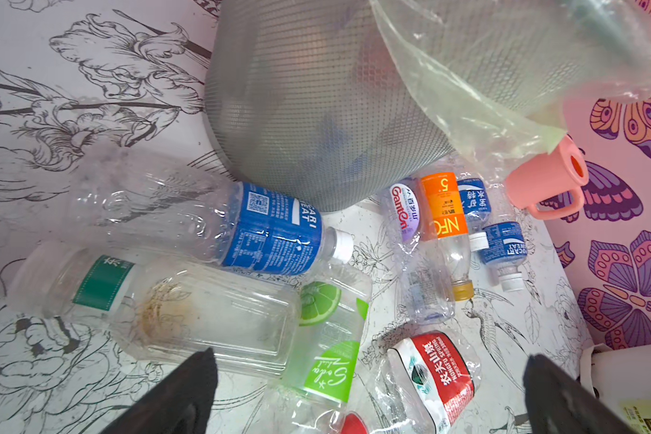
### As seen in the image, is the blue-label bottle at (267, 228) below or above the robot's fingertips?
above

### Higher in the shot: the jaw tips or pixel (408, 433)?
the jaw tips

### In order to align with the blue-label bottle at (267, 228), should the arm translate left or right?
left

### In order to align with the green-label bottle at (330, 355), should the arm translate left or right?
left

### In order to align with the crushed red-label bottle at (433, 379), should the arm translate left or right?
right

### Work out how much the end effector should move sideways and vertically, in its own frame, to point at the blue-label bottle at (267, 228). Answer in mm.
80 mm to the left, then 46 mm down

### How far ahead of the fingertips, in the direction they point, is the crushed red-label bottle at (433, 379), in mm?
140 mm

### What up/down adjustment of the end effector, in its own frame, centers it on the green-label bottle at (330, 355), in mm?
125 mm down

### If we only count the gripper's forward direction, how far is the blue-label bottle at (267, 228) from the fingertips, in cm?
14.4 cm

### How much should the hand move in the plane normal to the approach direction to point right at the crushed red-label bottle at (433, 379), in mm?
62 mm to the right, then 210 mm down

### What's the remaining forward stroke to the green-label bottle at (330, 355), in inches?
4.0 in

